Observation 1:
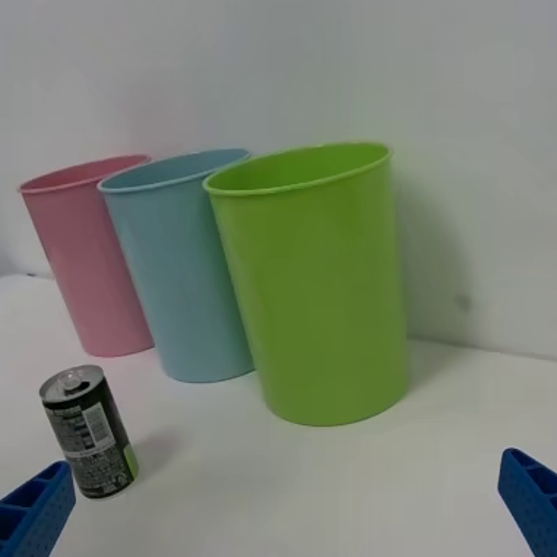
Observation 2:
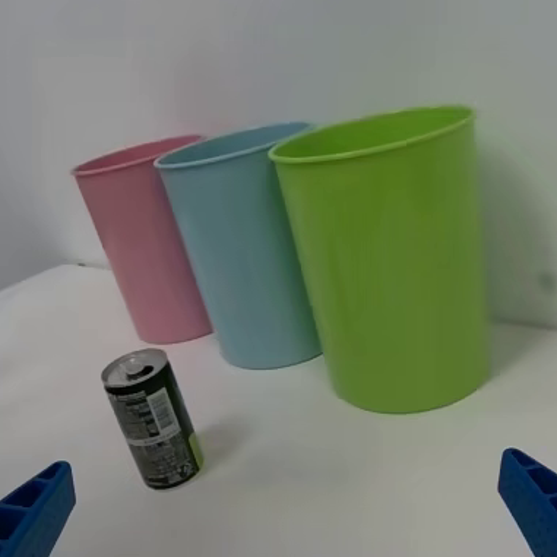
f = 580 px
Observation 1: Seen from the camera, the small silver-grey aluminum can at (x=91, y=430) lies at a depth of 0.46 m.
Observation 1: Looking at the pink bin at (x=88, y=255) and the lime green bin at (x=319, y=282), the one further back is the pink bin.
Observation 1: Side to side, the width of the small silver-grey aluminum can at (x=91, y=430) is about 0.05 m.
